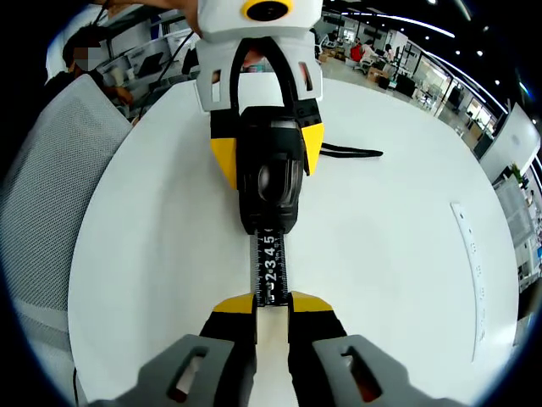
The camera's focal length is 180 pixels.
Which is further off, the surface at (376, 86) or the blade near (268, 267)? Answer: I think the surface at (376, 86).
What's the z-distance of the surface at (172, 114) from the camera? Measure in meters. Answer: The surface at (172, 114) sits about 0.255 m away.
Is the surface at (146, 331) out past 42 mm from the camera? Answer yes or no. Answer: yes
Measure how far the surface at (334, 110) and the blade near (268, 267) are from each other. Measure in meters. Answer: It comes to 0.298 m.
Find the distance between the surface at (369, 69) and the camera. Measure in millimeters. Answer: Approximately 2767 mm.
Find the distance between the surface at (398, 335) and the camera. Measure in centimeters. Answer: Around 10.3 cm.
